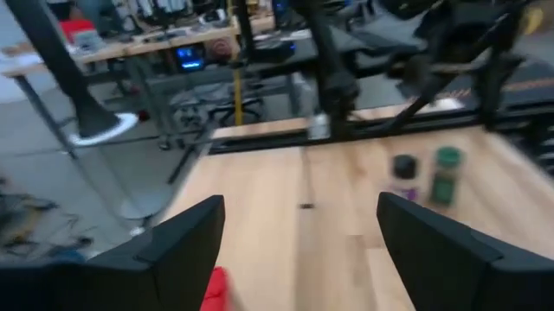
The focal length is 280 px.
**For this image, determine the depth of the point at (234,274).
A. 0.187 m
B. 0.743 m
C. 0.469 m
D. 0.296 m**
C. 0.469 m

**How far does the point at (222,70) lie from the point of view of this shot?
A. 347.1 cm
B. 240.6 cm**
B. 240.6 cm

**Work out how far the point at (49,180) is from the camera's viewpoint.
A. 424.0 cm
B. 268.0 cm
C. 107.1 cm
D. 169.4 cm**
B. 268.0 cm

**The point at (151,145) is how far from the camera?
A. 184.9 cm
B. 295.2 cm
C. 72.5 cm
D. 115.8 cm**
B. 295.2 cm

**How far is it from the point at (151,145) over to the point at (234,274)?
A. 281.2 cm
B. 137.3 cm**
A. 281.2 cm

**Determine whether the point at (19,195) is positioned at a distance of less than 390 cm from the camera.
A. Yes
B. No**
A. Yes

